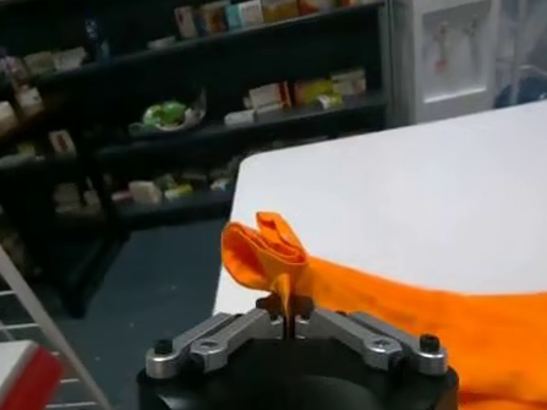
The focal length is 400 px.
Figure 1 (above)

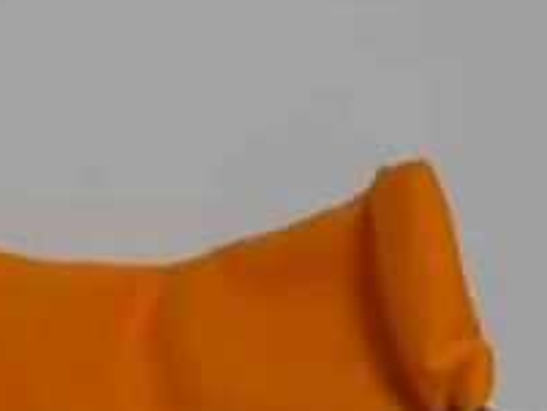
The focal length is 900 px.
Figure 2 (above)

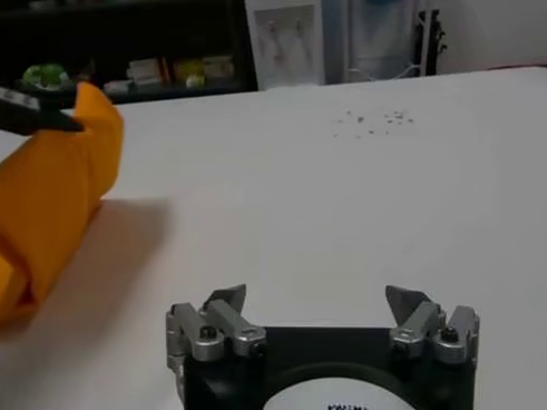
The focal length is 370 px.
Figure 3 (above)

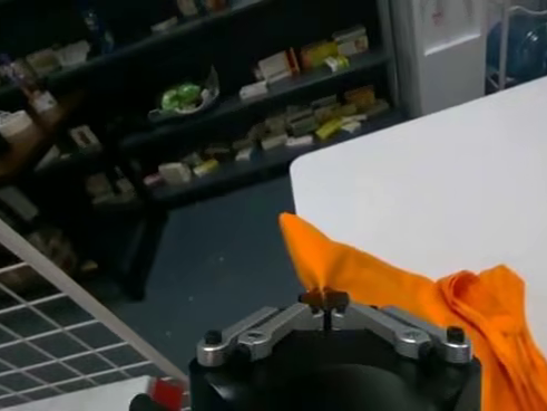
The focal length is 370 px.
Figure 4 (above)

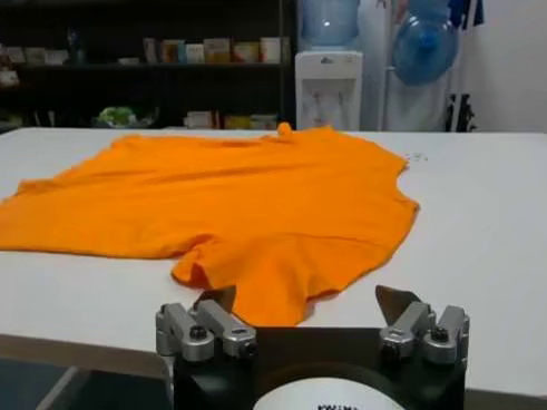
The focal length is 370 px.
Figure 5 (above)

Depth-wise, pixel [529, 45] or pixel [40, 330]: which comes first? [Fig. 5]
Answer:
Pixel [40, 330]
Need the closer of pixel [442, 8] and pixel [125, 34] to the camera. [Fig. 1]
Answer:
Pixel [442, 8]
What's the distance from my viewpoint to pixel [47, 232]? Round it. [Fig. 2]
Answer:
34 cm
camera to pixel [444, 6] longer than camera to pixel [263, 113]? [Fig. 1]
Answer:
No
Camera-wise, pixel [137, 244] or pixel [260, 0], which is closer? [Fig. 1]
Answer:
Pixel [260, 0]
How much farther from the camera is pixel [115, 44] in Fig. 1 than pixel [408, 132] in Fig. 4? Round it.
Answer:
124 cm
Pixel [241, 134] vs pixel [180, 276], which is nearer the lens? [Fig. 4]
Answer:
Pixel [180, 276]
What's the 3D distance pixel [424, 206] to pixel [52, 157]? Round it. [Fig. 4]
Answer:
204 cm
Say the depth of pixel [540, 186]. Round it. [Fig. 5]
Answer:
48 cm
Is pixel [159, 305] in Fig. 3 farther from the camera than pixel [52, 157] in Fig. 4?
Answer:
No
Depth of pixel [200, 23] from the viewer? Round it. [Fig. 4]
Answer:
153 cm
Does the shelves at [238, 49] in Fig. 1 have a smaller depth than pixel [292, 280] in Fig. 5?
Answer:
No
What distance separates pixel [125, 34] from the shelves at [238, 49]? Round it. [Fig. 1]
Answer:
52 cm
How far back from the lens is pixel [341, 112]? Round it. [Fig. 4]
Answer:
188 cm
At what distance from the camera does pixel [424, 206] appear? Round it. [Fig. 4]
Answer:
47 cm
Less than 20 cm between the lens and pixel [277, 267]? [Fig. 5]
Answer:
No
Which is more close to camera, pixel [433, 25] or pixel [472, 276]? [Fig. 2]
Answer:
Pixel [472, 276]
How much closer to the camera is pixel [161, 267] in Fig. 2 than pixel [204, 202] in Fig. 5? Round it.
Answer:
16 cm
